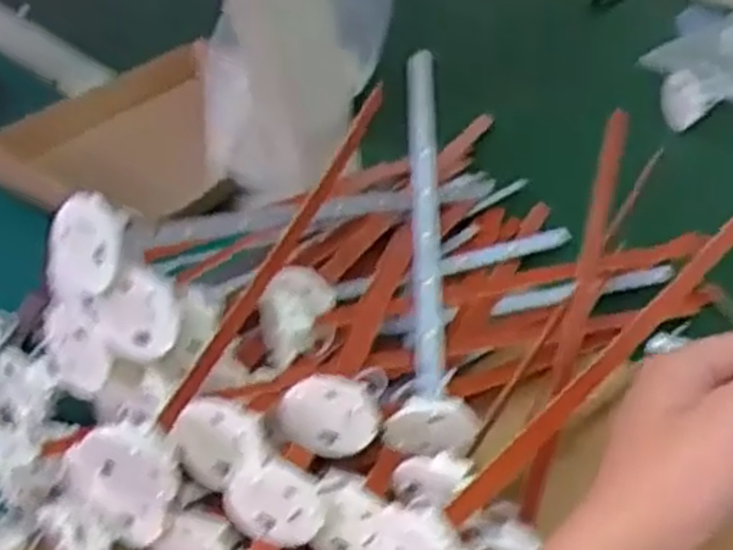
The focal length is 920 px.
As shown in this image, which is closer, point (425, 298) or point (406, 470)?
point (406, 470)

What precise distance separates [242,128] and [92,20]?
578mm

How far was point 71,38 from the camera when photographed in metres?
1.024

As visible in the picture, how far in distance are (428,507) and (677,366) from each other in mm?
122

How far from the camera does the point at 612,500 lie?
32.0 centimetres

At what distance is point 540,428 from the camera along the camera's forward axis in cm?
39.7

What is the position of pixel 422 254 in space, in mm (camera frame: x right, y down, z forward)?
(29, -11, 468)

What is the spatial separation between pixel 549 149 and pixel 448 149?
0.074 m

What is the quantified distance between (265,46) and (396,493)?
0.812 ft

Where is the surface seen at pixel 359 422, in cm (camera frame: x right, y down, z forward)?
(-0.3, 5.9, 37.1)

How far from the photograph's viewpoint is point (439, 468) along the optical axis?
37.3 centimetres

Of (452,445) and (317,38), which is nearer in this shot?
(452,445)

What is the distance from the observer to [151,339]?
0.374 metres

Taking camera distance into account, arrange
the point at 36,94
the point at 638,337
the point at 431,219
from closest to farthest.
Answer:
the point at 638,337 → the point at 431,219 → the point at 36,94

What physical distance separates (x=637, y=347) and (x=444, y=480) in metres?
0.129

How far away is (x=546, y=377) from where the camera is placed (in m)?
0.435

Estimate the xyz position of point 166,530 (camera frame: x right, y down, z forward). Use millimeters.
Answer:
(-81, 103, 378)

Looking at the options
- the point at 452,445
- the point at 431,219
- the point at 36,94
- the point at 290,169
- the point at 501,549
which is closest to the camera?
the point at 501,549

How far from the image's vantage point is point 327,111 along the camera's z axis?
0.508m

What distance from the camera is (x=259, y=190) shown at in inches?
23.37

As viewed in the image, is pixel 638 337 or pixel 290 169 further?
pixel 290 169

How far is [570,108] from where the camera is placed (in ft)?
2.276

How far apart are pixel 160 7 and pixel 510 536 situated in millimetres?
1007
